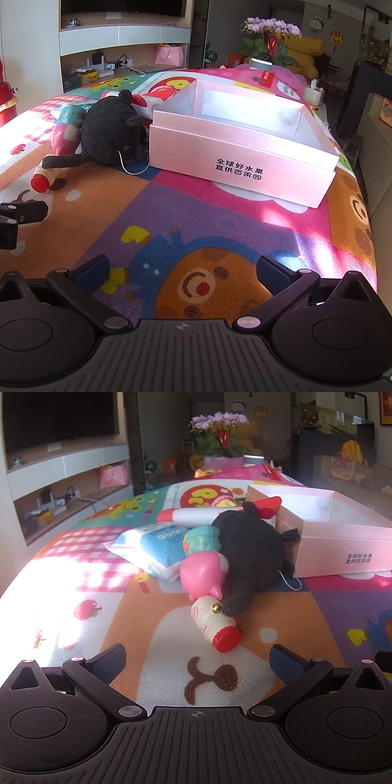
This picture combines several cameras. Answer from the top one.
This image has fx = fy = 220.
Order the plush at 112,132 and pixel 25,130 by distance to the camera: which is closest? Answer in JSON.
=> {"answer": "plush at 112,132"}
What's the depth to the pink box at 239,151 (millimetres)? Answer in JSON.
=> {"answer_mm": 215}
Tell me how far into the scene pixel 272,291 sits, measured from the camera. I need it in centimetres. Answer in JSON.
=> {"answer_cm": 10.7}
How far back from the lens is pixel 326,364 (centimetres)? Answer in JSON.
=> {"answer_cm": 3.5}
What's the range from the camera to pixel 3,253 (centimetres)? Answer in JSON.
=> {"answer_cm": 13.7}
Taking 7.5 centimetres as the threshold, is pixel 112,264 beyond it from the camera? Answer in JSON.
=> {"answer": true}
